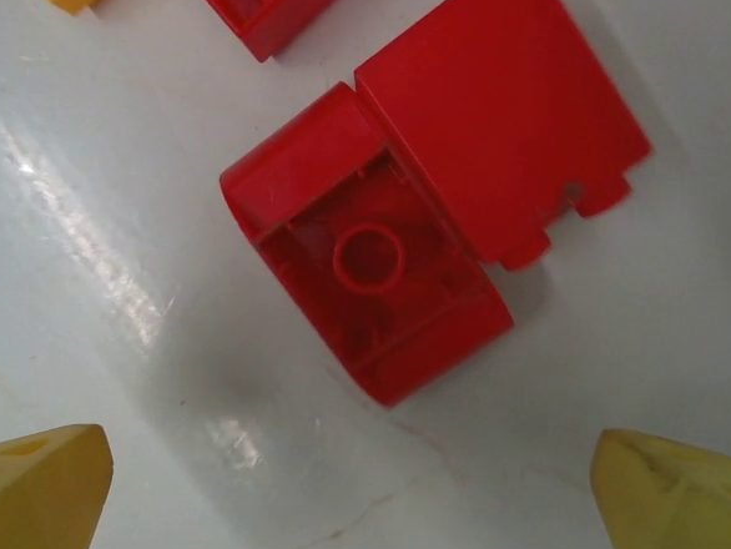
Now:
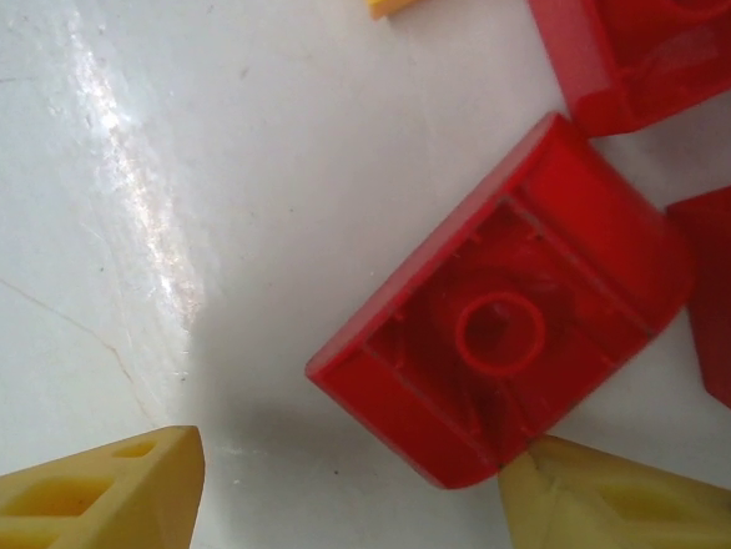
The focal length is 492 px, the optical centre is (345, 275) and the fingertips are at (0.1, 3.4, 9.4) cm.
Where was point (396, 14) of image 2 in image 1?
[96, 8]
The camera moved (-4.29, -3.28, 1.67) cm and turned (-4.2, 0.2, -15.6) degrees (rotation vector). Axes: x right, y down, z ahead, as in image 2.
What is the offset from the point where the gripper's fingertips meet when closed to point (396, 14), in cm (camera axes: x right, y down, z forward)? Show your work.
Same point in image 1: (96, 8)
Lens distortion: small
Corrected for the turn = (96, 8) rotated by (4.2, -0.2, 15.6) degrees = (172, -102)
Disparity in x = 172 − 396 = -224 px
Pixels from centre = 172 − 345 = -173 px
Depth = (focal length × move right − pixels from centre × move ahead) ÷ disparity = (492 × (-4.29) − (-173) × 1.67) ÷ (-224) = (-2110.68 − (-288.91)) ÷ (-224) = -1821.77 ÷ (-224) = 8.1 cm
Right of the camera = (x − centre x) × depth ÷ focal length = (396 − 345) × 8.1 ÷ 492 = 0.8 cm
Down from the camera = (y − centre y) × depth ÷ focal length = (14 − 275) × 8.1 ÷ 492 = -4.3 cm
From the fingertips = (right, down, depth) − fingertips = (0.8, -4.3, 8.1) − (0.1, 3.4, 9.4) = (0.7, -7.7, -1.3) cm
Is that point where the fingertips would close? no
